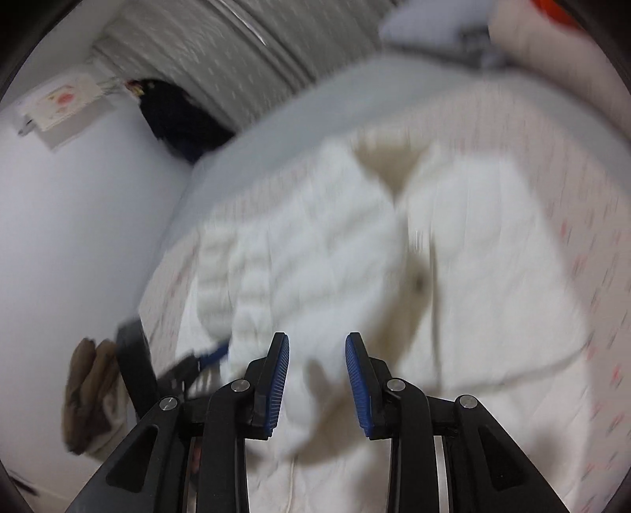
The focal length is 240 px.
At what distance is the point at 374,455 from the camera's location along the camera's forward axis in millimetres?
147

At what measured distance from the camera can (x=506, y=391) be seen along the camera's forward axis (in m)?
0.110

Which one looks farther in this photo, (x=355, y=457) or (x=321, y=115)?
(x=321, y=115)

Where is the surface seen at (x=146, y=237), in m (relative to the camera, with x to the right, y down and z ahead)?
(-1.268, -0.297, 1.464)

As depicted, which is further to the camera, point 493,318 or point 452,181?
point 452,181

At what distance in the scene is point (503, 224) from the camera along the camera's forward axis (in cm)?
15.8

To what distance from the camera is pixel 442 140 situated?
12.18 inches

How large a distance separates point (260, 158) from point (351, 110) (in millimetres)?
336

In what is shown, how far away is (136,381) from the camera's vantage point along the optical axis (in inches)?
5.89

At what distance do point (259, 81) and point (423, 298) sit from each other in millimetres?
2361

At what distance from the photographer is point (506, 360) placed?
0.392 ft

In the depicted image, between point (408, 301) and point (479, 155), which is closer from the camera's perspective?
point (408, 301)

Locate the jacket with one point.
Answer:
(335, 237)

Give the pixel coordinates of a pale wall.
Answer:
(79, 237)

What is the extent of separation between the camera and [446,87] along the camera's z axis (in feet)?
1.281

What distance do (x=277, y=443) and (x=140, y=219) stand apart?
1.895 meters

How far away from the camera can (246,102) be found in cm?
177.6

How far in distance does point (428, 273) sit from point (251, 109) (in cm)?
240.0

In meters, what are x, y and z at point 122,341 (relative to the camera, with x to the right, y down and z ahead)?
(-0.162, 0.052, 0.148)
